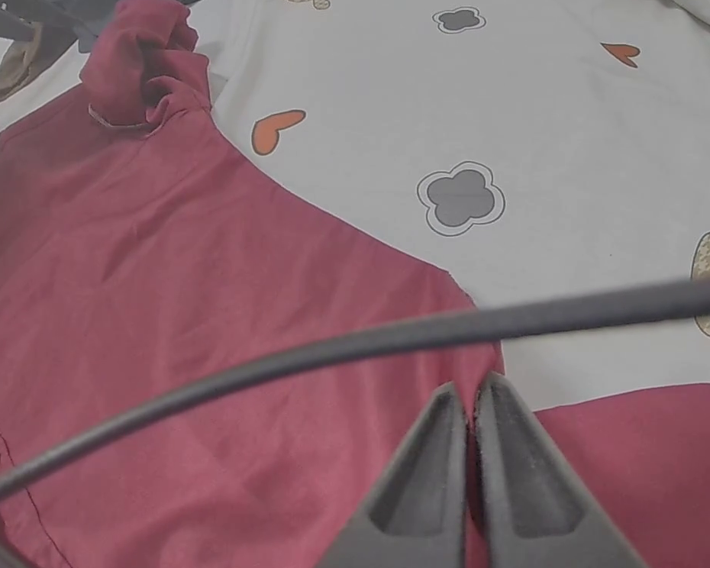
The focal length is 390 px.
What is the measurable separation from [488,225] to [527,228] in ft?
0.066

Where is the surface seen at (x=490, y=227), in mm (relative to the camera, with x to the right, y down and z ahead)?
(67, -27, 189)

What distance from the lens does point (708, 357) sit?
5.14 inches

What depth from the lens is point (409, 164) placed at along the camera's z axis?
22.0 centimetres

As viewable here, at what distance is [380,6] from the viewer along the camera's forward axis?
31.6 cm

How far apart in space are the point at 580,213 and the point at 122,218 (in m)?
0.269

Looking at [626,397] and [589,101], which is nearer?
[626,397]

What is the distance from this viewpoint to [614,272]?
160 mm

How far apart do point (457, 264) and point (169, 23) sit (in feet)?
0.998

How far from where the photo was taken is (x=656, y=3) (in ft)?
0.776

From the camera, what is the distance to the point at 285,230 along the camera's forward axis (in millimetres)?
211

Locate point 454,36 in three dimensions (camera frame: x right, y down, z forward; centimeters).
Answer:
(7.1, -19.6, 26.8)

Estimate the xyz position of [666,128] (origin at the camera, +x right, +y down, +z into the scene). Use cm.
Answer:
(19.1, -9.0, 18.1)

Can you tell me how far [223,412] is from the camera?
17.0 centimetres

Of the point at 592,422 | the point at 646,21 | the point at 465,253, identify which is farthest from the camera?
the point at 646,21

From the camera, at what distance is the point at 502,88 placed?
229mm

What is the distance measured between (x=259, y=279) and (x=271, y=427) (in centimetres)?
7.1

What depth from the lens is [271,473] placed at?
0.153 m

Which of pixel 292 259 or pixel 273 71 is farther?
pixel 273 71

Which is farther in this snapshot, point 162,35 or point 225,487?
point 162,35

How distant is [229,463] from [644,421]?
15.6 centimetres

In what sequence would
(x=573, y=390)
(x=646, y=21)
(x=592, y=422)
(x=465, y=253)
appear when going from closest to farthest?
(x=592, y=422) → (x=573, y=390) → (x=465, y=253) → (x=646, y=21)

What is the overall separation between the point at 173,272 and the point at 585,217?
8.57 inches
